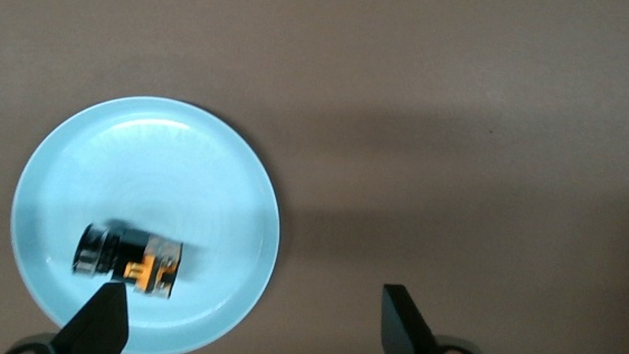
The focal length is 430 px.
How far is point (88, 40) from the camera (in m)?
0.31
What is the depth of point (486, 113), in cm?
31.9
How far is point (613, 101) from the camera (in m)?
0.32
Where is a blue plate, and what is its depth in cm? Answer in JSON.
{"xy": [150, 162], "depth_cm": 31.2}
